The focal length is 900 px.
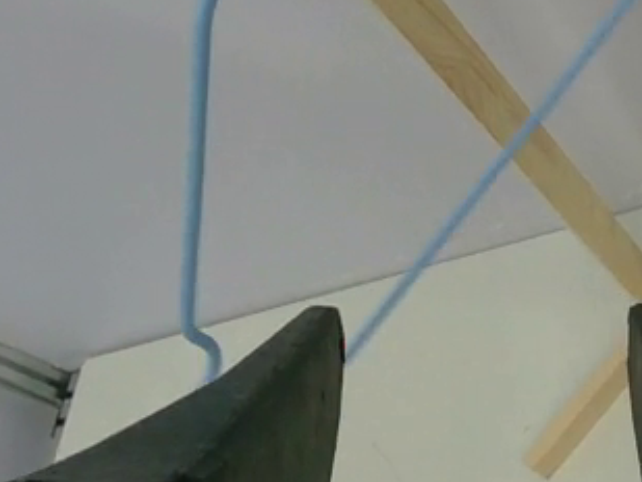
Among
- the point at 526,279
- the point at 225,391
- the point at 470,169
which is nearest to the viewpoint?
the point at 225,391

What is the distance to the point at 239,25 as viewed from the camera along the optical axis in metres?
0.553

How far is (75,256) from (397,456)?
0.332m

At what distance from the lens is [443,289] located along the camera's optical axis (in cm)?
72.2

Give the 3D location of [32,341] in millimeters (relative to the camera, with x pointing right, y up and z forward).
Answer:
(-283, -101, 976)

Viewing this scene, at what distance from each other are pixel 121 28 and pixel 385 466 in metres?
0.356

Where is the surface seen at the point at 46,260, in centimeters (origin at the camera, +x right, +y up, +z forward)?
(-23.0, -1.6, 83.2)

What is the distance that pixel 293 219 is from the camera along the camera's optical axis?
0.718 m

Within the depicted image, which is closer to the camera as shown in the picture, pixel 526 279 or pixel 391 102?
pixel 391 102

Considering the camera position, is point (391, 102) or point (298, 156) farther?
point (298, 156)

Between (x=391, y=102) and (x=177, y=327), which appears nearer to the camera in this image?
(x=391, y=102)

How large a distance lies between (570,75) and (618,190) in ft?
0.407

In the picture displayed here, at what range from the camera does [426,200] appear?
673 millimetres

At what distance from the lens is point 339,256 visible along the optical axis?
29.74 inches

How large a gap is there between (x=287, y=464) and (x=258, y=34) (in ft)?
1.538

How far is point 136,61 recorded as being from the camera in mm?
595

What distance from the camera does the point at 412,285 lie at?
0.748m

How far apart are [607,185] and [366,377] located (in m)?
0.248

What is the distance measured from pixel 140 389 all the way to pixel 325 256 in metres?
0.264

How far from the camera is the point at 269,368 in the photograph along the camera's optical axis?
0.379 feet

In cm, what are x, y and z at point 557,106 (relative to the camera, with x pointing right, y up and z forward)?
(15.3, 8.7, 56.4)

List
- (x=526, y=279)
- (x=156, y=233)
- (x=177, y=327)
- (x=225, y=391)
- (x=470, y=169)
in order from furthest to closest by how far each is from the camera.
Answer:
1. (x=177, y=327)
2. (x=156, y=233)
3. (x=526, y=279)
4. (x=470, y=169)
5. (x=225, y=391)

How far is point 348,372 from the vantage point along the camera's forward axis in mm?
746
